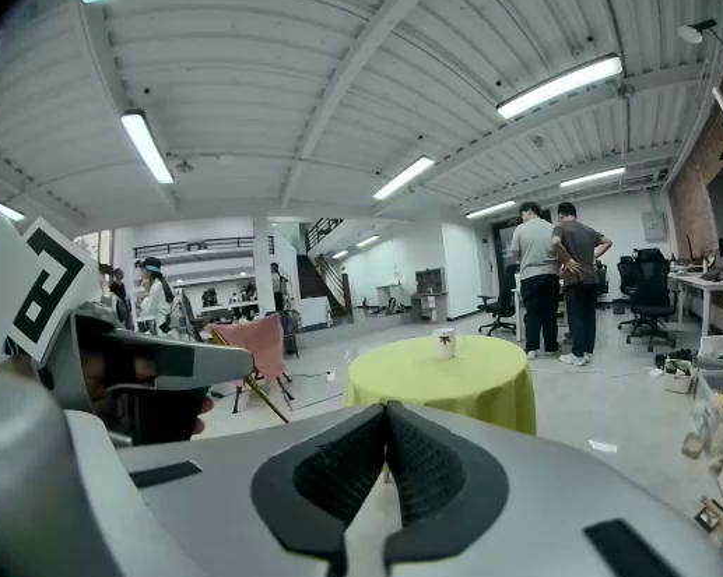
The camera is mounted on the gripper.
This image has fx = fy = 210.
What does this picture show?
A gripper with dark jaws is in front of a round table with a yellow-green cloth and a white mug on it, in a large workspace with several people, office chairs and desks in the background.
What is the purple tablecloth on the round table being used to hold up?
The tablecloth is yellow-green, not purple, and a white mug is standing on it.
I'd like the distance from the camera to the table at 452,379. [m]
0.57 m.
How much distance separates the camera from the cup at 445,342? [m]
0.71 m.
